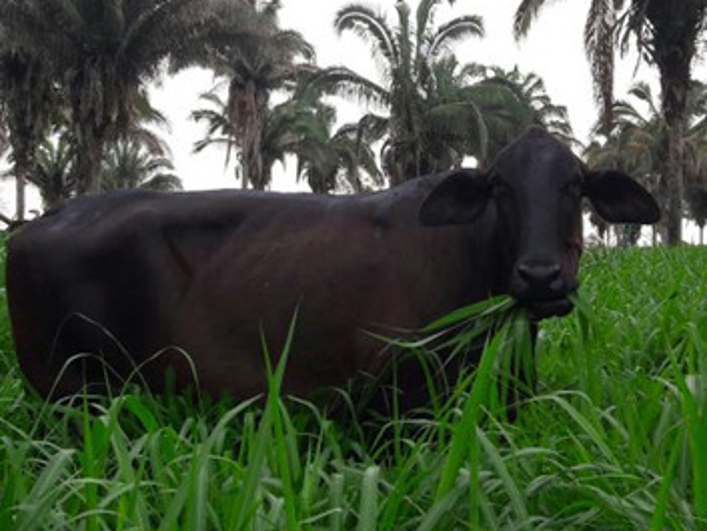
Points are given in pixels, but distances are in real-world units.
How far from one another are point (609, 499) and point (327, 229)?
65.1 inches

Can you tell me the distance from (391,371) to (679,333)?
1.67 metres

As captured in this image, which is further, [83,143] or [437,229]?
[83,143]

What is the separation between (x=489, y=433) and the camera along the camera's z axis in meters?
2.73

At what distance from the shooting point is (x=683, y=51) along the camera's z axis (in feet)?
70.4

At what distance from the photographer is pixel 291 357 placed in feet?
11.2

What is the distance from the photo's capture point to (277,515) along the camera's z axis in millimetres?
2002

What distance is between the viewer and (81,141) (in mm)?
24918

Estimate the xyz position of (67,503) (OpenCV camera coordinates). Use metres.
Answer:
(-0.66, 0.55, 2.33)

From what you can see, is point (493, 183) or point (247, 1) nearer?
point (493, 183)

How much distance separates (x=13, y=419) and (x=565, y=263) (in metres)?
1.86

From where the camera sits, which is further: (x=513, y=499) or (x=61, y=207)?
(x=61, y=207)

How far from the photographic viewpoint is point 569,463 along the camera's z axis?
8.56 feet

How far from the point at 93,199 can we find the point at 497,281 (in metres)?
1.52

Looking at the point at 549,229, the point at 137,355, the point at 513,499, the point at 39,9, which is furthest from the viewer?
the point at 39,9

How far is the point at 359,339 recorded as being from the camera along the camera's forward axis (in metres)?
3.35

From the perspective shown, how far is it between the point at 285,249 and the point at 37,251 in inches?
34.5

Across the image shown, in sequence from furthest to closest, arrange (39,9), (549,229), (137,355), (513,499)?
(39,9), (137,355), (549,229), (513,499)

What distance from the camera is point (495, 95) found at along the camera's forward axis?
3229 cm

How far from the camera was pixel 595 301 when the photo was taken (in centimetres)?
556

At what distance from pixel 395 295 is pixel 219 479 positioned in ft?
3.50

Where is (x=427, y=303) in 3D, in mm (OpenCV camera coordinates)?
(236, 122, 3343)

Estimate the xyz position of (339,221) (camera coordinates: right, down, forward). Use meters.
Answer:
(-0.05, -0.15, 3.56)
